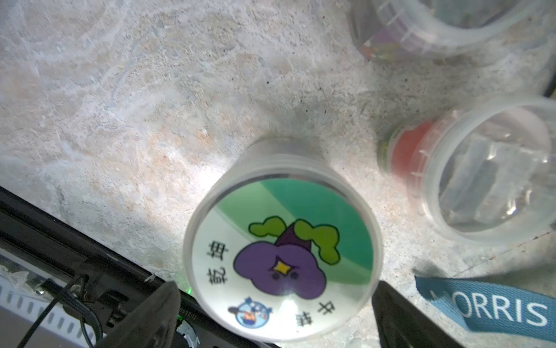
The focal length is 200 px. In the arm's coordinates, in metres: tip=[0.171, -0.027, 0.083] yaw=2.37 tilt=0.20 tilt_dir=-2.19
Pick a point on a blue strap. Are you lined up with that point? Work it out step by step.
Blue strap: pixel (487, 307)
Going straight down, the gripper lands at: (274, 287)
Gap right in the image ≈ 0.188 m
Gap up in the image ≈ -0.077 m
Image right, in the arm's axes = (cos(yaw), sin(yaw)) = (cos(2.37), sin(2.37)) = (-0.717, 0.697)
Image up, in the arm's axes = (-sin(yaw), cos(yaw)) = (-0.697, -0.717)
Move = gap right × image right + gap up × image up = 0.188 × (-0.717, 0.697) + (-0.077) × (-0.697, -0.717) = (-0.081, 0.186) m
New position = tip + move = (0.171, -0.027) + (-0.081, 0.186) = (0.090, 0.159) m
Distance to move = √((-0.081)² + 0.186²) = 0.203 m
Lined up (within 0.02 m)? 0.203 ≥ 0.02, so no
